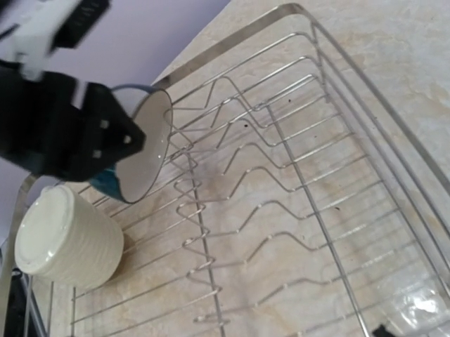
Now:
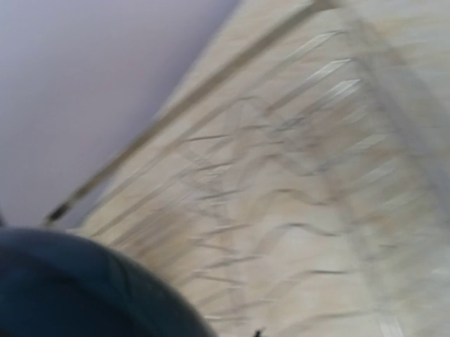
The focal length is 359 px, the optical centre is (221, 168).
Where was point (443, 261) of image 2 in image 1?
[377, 219]
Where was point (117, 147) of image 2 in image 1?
hidden
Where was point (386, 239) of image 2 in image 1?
[331, 202]
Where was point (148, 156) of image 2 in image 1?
hidden
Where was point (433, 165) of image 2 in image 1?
[374, 146]
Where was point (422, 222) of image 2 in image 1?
[361, 189]
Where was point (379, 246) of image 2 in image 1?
[325, 208]
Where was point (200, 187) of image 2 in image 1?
[170, 160]
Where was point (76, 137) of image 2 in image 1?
hidden
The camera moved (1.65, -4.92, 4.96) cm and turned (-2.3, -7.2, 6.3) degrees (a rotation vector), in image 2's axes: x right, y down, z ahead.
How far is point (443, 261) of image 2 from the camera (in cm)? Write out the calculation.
Match in image 1: (377, 219)
Lens distortion: too large to triangulate
Depth by eye ~ 22.2 cm
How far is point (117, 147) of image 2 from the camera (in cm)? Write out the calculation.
Match in image 1: hidden, so can't triangulate
Depth by eye ~ 59.2 cm
